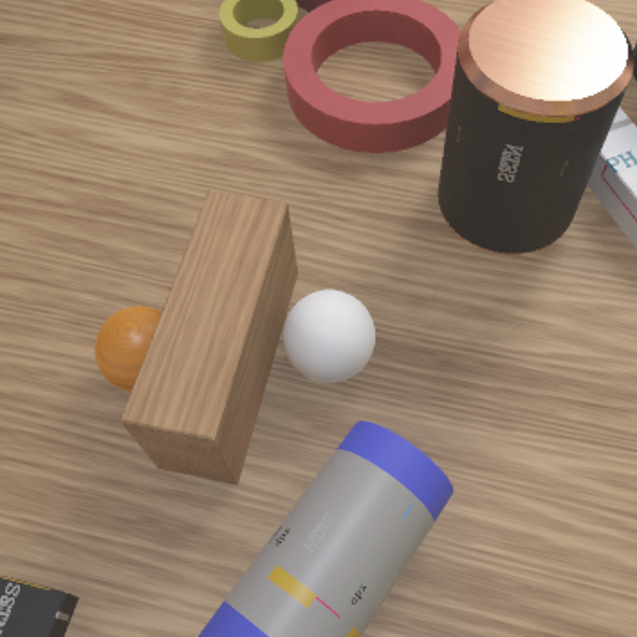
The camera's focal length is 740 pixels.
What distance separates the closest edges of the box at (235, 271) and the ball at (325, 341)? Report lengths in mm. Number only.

5

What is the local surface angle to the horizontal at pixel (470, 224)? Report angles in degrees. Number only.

90

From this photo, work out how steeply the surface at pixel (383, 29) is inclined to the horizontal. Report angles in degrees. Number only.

90

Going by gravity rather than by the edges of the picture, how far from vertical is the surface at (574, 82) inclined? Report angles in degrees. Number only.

90

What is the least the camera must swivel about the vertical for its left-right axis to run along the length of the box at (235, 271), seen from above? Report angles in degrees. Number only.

77

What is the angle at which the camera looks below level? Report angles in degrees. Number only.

62

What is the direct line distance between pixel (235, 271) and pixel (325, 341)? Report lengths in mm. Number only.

49

